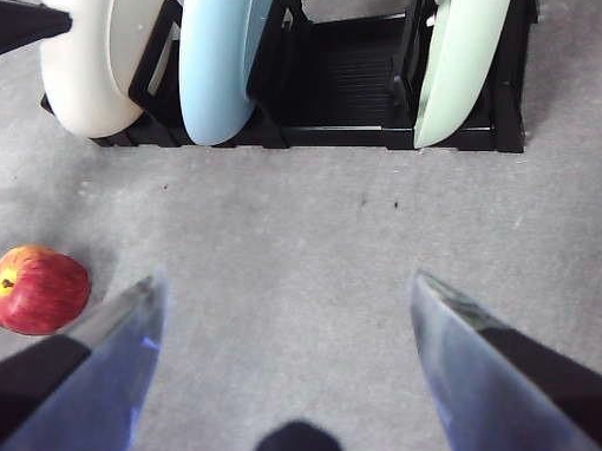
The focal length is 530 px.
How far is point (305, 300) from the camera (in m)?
0.369
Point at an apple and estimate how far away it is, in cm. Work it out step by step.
Location: (37, 288)
Endpoints: (27, 334), (49, 250)
Size in pixels = sqrt((49 - 27)**2 + (334 - 250)**2) = 87 px
Actual size ~ 6.7 cm
Distance = focal length * actual size / size in pixels = 530 * 6.7 / 87 = 40.8 cm
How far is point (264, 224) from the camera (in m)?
0.411
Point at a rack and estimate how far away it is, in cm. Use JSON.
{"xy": [352, 78], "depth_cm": 43.0}
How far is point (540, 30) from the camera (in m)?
0.378
